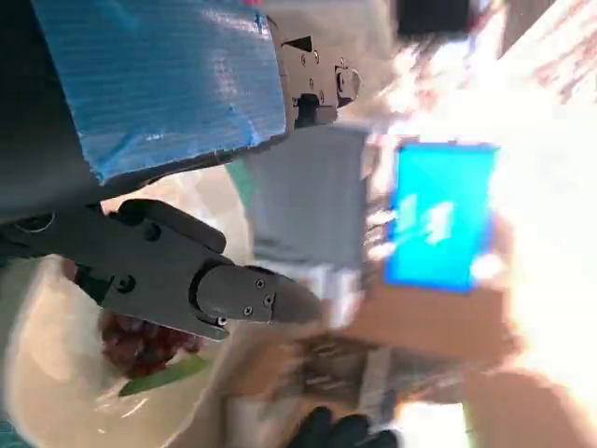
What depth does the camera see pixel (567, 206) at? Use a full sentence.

In camera coordinates, pixel (567, 206) has a depth of 2.20 m.

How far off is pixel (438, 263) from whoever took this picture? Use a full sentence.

The picture puts pixel (438, 263) at a depth of 1.28 m.

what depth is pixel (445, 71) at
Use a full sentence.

In this image, the depth of pixel (445, 71) is roughly 2.57 m.

